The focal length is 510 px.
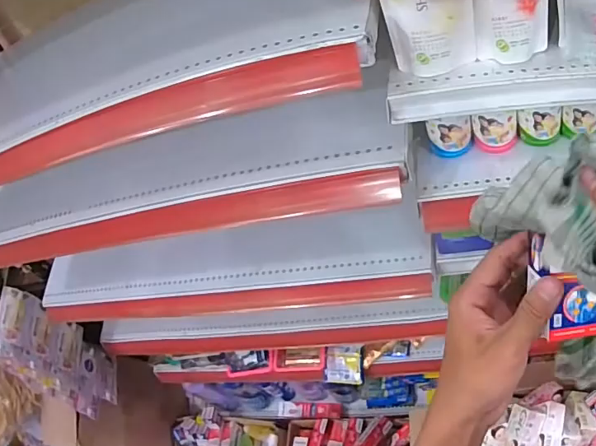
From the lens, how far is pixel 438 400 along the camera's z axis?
1.036 ft

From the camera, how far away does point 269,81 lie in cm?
46.0

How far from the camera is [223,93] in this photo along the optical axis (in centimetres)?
47.8

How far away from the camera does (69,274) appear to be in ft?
3.578

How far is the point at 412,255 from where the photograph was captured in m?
0.747

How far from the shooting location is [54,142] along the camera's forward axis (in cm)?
56.7

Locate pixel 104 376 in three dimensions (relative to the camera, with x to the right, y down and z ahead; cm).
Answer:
(-53.9, 37.8, 123.7)

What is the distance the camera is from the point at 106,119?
531 mm

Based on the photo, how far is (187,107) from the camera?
49.4 cm

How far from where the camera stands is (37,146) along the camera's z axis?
1.903ft
